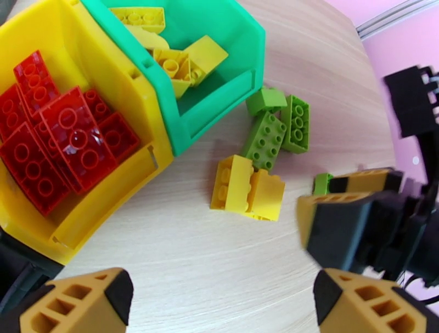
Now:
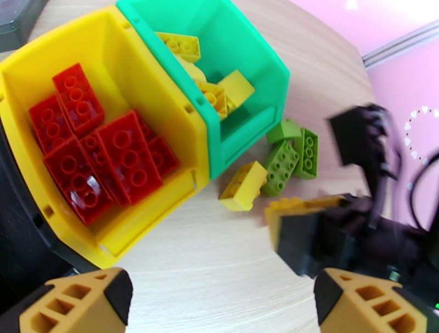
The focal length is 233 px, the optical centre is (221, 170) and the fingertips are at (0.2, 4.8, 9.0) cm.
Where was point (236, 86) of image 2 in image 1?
[205, 51]
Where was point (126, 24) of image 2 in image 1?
[74, 2]
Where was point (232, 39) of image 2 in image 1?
[198, 3]
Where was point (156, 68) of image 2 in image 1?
[102, 38]
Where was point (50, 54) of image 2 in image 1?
[7, 45]
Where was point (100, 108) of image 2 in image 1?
[56, 92]
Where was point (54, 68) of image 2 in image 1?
[15, 58]
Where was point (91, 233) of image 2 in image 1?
[50, 225]
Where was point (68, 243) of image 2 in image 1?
[15, 236]
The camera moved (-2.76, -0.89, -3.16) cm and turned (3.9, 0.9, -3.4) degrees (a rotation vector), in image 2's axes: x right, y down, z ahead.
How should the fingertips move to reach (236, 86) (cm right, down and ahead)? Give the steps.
Same point in image 1: (205, 51)
Lens distortion: small
Without the rotation = (205, 51) rotated by (-3.9, -0.9, 3.4) degrees = (208, 69)
Shift in x = 208 - 236 = -28 px
Pixels from centre = 208 - 221 = -13 px
Depth = (focal length * move right - pixels from centre * move ahead) / shift = (233 * (-2.76) - (-13) * (-3.16)) / (-28) = (-643.08 - 41.08) / (-28) = -684.16 / (-28) = 24.4 cm
Right of the camera ~ 1.7 cm
Down from the camera ~ -9.3 cm
From the fingertips = (right, down, depth) - fingertips = (1.7, -9.3, 24.4) - (0.2, 4.8, 9.0) = (1.5, -14.1, 15.4) cm
If I closed now, would that point be between the fingertips? no
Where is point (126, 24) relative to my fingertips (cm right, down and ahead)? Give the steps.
Same point in image 1: (74, 2)
Lens distortion: too large to triangulate
Depth ~ 14.2 cm
Right of the camera ~ -7.5 cm
Down from the camera ~ -11.5 cm
From the fingertips = (right, down, depth) - fingertips = (-7.5, -11.5, 14.2) - (0.2, 4.8, 9.0) = (-7.7, -16.3, 5.2) cm
If I closed now, would that point be between the fingertips? no
